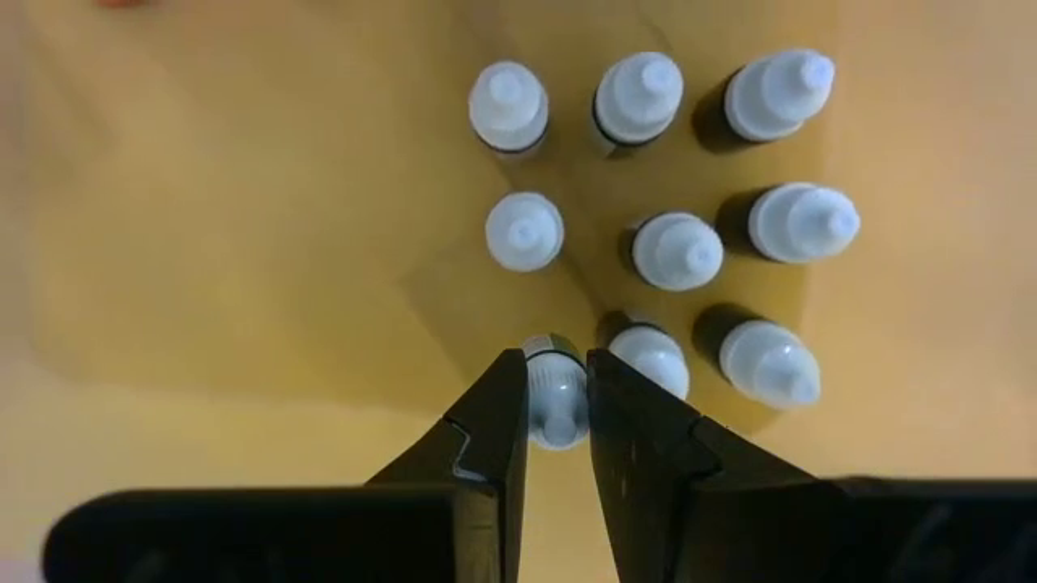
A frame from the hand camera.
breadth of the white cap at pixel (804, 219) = 16 mm.
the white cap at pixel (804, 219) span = 23 mm.
